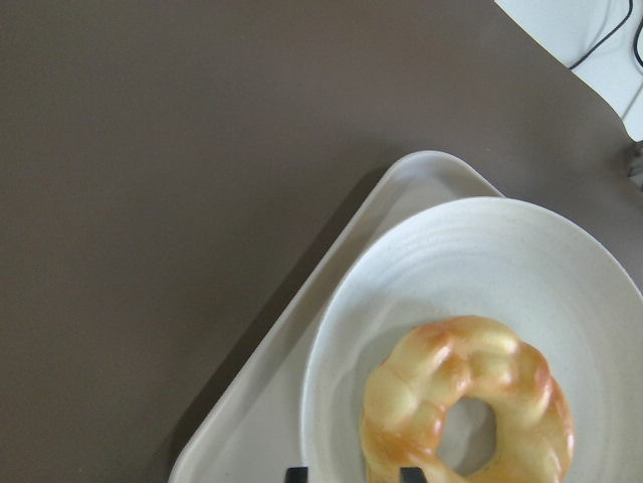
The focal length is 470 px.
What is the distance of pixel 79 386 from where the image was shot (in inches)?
7.34

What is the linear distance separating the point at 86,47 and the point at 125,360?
141 mm

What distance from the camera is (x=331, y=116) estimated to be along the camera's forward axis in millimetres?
246

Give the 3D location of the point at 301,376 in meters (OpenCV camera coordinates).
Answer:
(-0.009, 0.060, 0.212)

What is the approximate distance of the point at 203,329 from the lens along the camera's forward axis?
8.08 inches

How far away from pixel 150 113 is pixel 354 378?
0.512ft

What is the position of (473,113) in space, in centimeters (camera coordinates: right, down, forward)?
(9.0, -7.8, 27.7)

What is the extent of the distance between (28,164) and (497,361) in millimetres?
224

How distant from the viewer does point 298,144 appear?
0.24 metres

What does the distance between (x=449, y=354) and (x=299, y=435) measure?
75 mm

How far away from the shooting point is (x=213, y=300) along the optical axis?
20.9 centimetres

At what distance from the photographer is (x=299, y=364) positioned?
8.41 inches

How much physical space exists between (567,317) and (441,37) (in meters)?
0.18

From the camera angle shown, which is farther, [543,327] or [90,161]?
[543,327]

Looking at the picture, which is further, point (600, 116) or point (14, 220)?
point (600, 116)

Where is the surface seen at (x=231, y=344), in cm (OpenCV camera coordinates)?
(-4.0, 4.4, 20.7)

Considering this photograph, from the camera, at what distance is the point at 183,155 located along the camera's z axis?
0.712ft

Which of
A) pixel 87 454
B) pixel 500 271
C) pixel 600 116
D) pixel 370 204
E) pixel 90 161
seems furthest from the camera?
pixel 600 116

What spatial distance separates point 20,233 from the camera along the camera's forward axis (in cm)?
19.0

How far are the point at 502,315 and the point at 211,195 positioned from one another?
0.17m

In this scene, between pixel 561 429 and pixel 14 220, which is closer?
pixel 14 220

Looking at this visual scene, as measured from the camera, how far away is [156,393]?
0.638ft

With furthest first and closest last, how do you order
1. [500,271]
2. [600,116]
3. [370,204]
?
[600,116] → [500,271] → [370,204]
